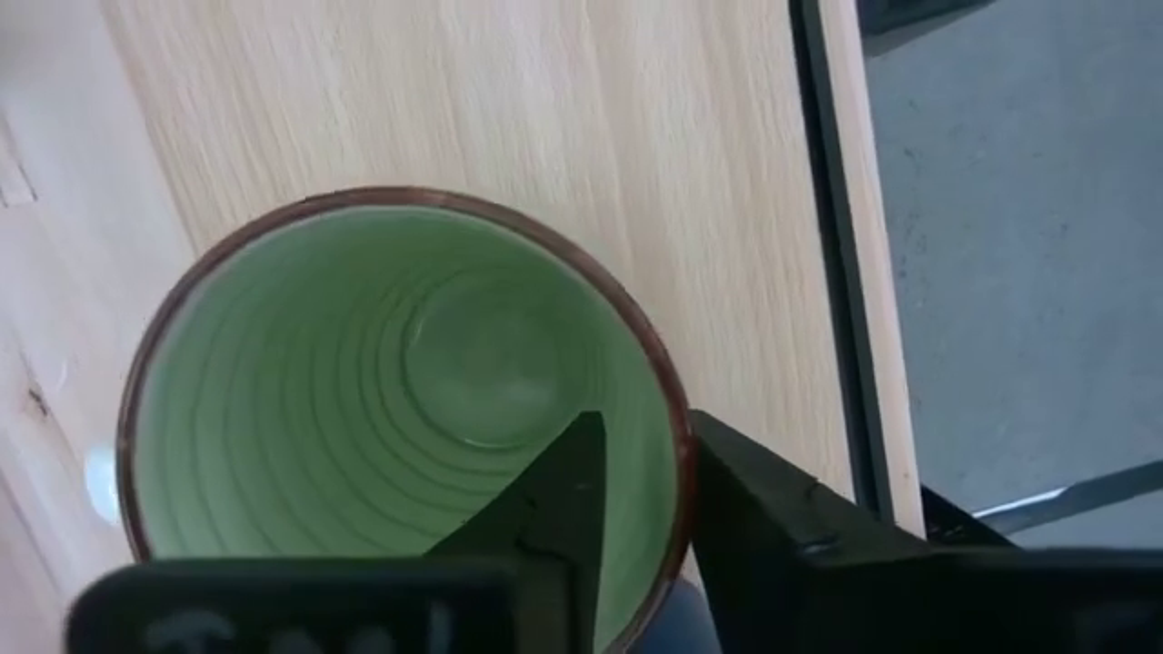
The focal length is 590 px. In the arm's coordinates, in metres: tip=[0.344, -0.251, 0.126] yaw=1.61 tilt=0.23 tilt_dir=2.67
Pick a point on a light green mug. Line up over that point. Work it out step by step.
Light green mug: at (360, 445)
Where the gripper would land: (583, 343)
Error right in the image: about -0.062 m
Error up in the image: about -0.017 m
Image right, in the arm's axes = (cos(yaw), sin(yaw)) = (cos(1.61), sin(1.61)) = (-0.039, 0.999)
Image up, in the arm's axes = (-sin(yaw), cos(yaw)) = (-0.999, -0.039)
Move = error right * image right + error up * image up = -0.062 * (-0.039, 0.999) + (-0.017) * (-0.999, -0.039) = (0.019, -0.061) m
New position = tip + move = (0.344, -0.251) + (0.019, -0.061) = (0.363, -0.312) m
Length of the move = sqrt(0.019^2 + (-0.061)^2) = 0.064 m
Lined up to begin with (within 0.02 m)? 0.064 >= 0.02, so no
